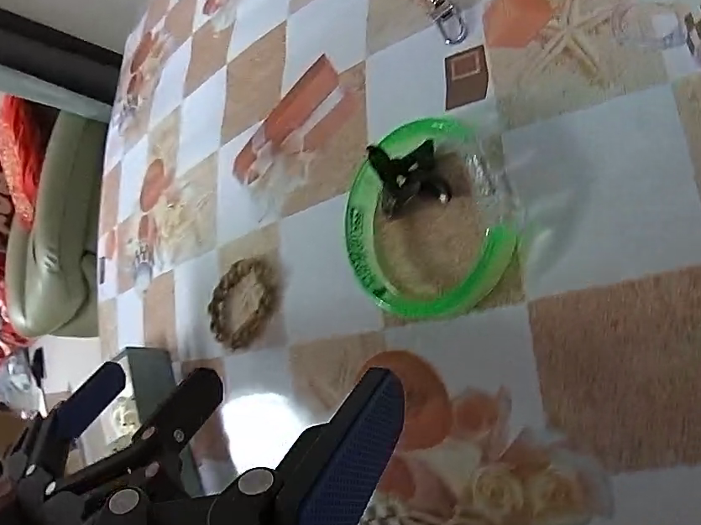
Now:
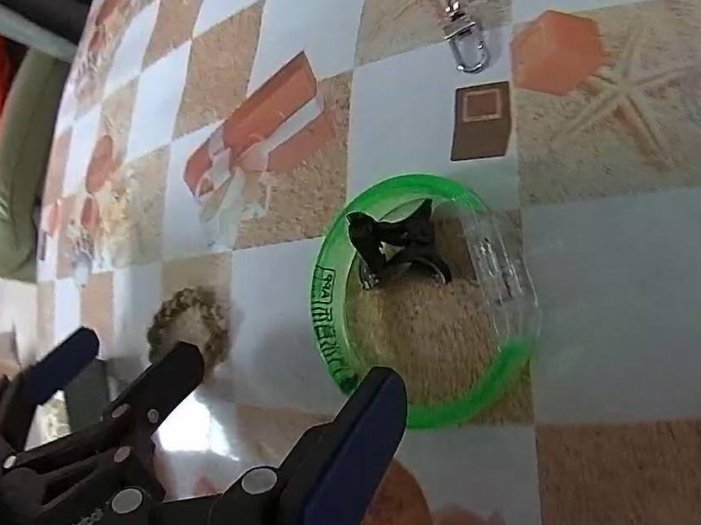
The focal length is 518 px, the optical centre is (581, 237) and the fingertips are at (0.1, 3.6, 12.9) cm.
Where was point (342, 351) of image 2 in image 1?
[373, 272]
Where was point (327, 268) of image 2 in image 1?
[357, 207]
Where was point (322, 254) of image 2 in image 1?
[352, 197]
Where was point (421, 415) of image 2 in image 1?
[437, 310]
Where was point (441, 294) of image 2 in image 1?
[446, 211]
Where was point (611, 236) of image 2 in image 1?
[570, 141]
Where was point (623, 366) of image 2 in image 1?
[590, 240]
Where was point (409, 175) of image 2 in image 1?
[415, 122]
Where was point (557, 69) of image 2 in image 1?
[518, 28]
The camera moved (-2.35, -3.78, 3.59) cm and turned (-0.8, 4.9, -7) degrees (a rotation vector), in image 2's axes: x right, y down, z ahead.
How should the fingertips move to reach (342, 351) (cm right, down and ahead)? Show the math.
Same point in image 1: (373, 272)
Lens distortion: too large to triangulate
Estimated depth ≈ 15.3 cm
Right of the camera ≈ -7.8 cm
Down from the camera ≈ 3.7 cm
Offset = (right, down, depth) − fingertips = (-7.8, 3.7, 15.3) − (0.1, 3.6, 12.9) = (-7.9, 0.1, 2.4) cm
Between the fingers? no
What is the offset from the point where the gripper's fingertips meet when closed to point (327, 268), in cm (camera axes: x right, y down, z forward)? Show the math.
Same point in image 1: (357, 207)
Lens distortion: too large to triangulate
Estimated depth ≈ 15.5 cm
Right of the camera ≈ -8.3 cm
Down from the camera ≈ 1.0 cm
Offset = (right, down, depth) − fingertips = (-8.3, 1.0, 15.5) − (0.1, 3.6, 12.9) = (-8.4, -2.6, 2.6) cm
Between the fingers? no
